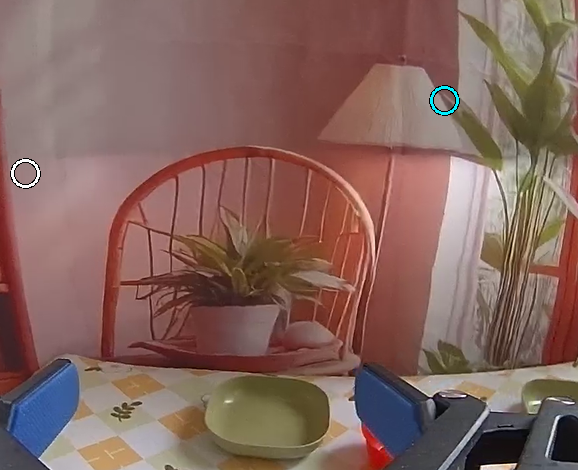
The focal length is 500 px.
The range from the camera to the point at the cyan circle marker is 747 mm.
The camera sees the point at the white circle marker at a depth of 620 mm.
